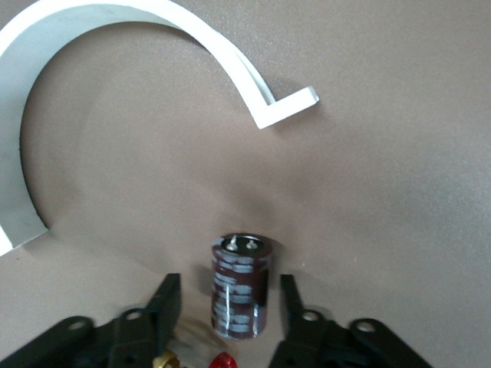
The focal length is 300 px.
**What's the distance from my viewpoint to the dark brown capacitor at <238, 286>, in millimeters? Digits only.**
141

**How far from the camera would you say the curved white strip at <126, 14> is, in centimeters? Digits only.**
13.2

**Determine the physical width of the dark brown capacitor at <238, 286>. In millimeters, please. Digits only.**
28

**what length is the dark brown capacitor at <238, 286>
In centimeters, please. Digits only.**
5.2

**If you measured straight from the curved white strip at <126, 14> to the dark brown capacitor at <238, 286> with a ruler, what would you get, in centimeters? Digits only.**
13.4

